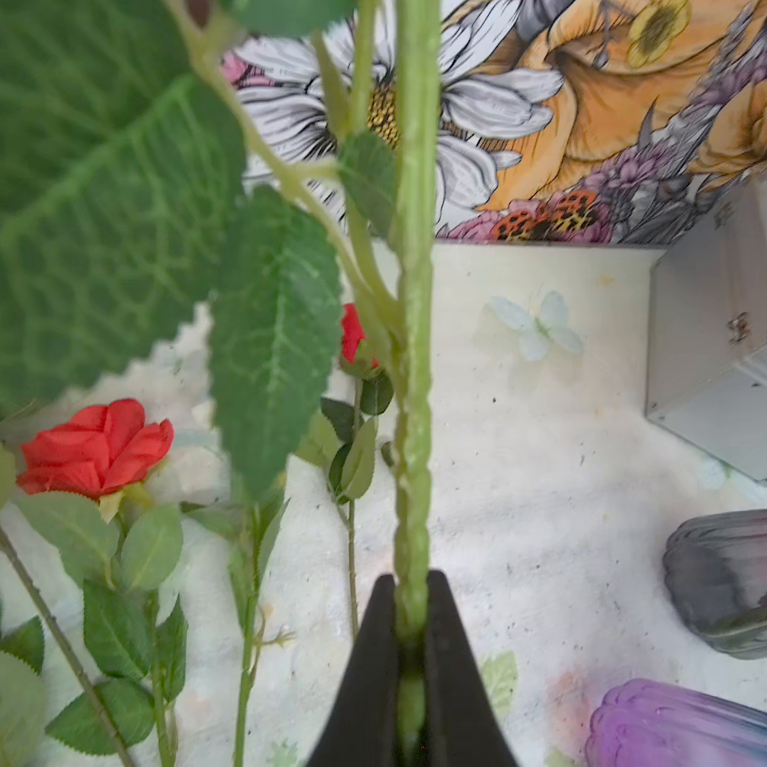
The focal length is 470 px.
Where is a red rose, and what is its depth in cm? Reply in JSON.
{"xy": [97, 453], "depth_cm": 28.5}
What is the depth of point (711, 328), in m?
0.480
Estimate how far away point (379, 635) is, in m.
0.076
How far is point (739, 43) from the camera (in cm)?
46.1
